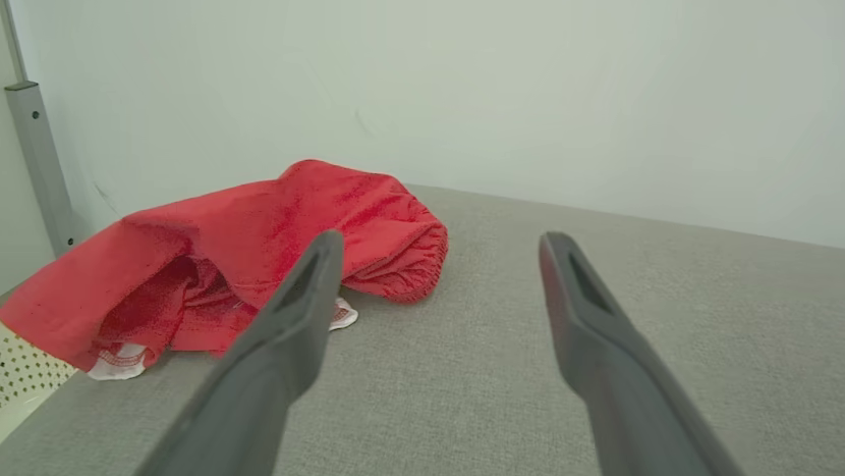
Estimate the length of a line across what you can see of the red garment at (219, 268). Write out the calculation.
True size ≈ 25.5 cm
Edges: (7, 325), (430, 212)
Size in pixels = √((430 − 7)² + (325 − 212)²) = 438 px
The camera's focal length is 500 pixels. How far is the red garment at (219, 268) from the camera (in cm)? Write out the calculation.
Depth = focal length × true size / size in pixels = 500 × 25.5 / 438 = 29.1 cm
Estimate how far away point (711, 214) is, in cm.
65.1
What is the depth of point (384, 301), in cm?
34.2
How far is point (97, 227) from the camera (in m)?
0.836
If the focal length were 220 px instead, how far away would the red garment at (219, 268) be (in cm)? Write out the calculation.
Depth = focal length × true size / size in pixels = 220 × 25.5 / 438 = 12.8 cm
